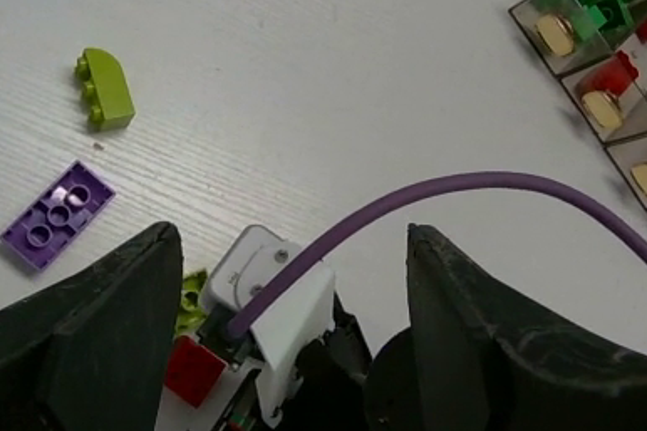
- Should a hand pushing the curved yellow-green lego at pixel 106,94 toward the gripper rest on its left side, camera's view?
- yes
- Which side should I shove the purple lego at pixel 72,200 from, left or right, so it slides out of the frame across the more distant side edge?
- left
